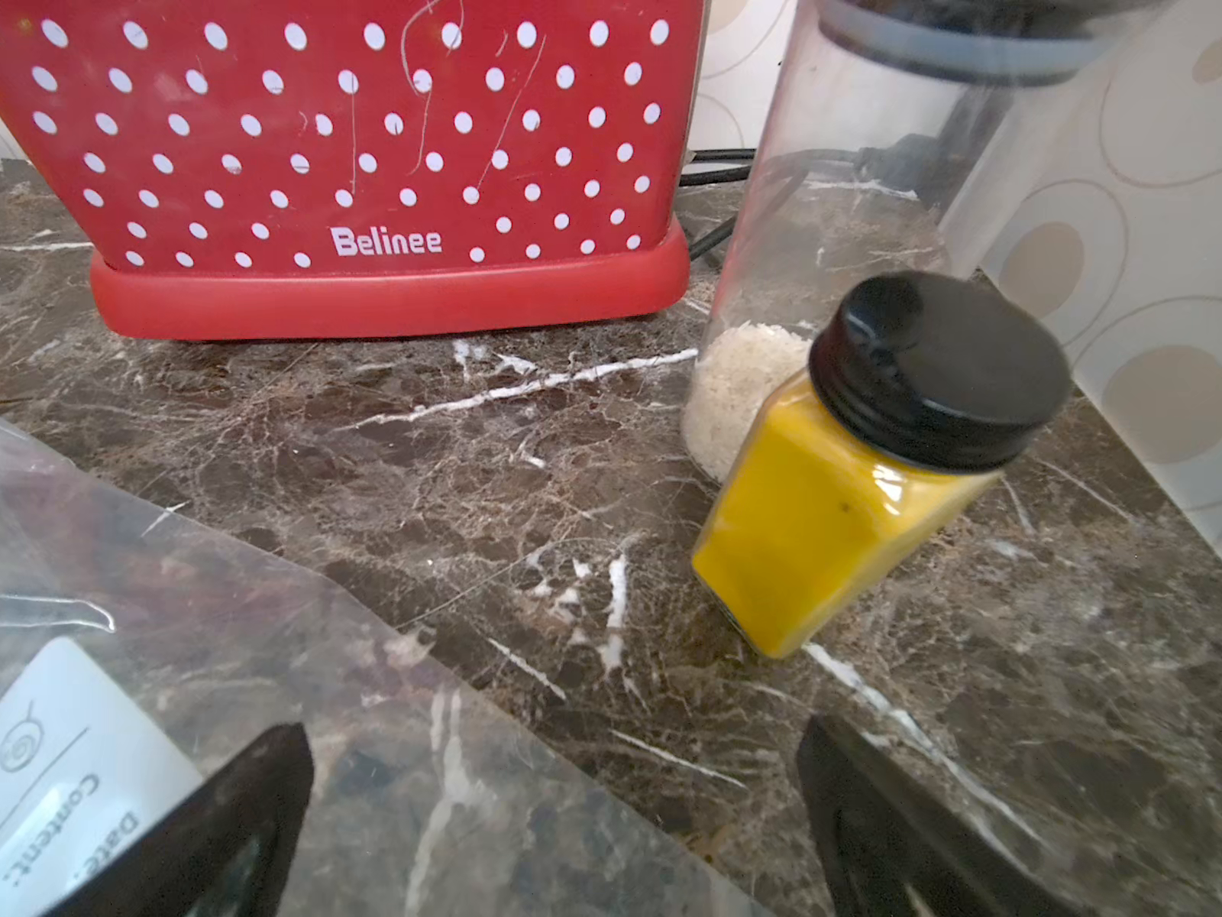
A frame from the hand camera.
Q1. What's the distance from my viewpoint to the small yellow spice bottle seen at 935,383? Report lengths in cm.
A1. About 9 cm from the camera.

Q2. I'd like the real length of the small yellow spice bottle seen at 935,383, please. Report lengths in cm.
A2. Around 10 cm, longest side.

